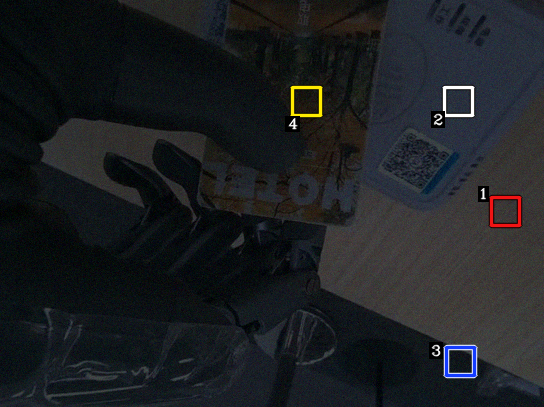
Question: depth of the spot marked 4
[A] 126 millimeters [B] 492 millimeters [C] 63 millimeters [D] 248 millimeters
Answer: [A]

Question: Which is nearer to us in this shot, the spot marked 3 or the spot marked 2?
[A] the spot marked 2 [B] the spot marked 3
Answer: [A]

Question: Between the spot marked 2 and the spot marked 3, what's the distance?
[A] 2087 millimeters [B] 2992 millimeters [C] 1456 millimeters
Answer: [C]

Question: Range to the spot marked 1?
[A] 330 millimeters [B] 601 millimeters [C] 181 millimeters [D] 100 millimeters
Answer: [C]

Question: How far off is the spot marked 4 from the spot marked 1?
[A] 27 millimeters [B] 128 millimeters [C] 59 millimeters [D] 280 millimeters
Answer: [B]

